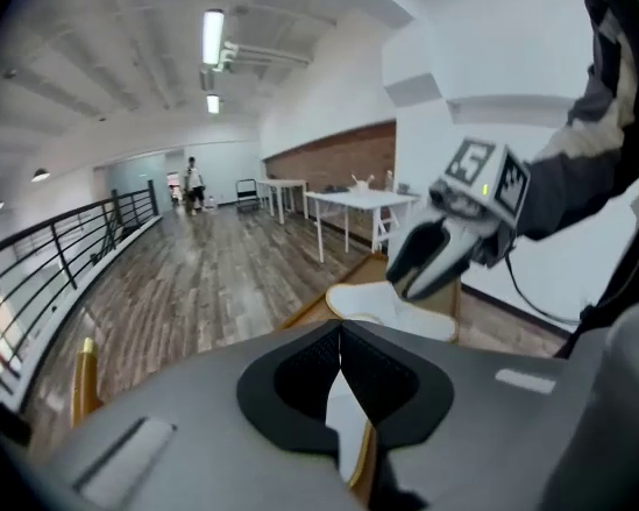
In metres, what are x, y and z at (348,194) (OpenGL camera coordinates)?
(0.221, 0.468, -1.287)

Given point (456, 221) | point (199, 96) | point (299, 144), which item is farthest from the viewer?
point (199, 96)

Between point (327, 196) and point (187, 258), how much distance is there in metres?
2.06

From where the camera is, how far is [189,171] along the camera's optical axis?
12.847 ft

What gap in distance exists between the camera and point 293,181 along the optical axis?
134.02 inches

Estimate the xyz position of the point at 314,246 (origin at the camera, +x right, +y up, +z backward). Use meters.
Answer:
(-0.062, 0.120, -2.265)

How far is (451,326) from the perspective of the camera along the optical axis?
0.27 metres

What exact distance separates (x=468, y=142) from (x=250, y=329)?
134.5 cm

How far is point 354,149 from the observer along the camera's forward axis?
1.85 metres

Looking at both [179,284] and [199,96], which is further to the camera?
[199,96]

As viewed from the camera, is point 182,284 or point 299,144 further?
point 299,144

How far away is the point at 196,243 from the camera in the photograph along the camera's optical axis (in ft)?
8.36

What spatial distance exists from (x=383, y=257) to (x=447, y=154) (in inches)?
40.47

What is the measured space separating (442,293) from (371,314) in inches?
7.58

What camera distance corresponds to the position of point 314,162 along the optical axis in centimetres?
270.5

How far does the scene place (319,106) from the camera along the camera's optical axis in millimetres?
1942

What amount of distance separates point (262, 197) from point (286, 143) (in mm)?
1975

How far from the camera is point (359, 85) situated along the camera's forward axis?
1291mm

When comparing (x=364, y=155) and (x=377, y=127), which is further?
(x=364, y=155)

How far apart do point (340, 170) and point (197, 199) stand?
14.434ft

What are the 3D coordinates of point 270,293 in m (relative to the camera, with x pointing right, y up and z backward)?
(-0.413, -0.326, -1.472)

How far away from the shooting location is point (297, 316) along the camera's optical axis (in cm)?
35.0

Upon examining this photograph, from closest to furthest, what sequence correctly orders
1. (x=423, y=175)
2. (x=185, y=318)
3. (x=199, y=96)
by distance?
1. (x=423, y=175)
2. (x=185, y=318)
3. (x=199, y=96)
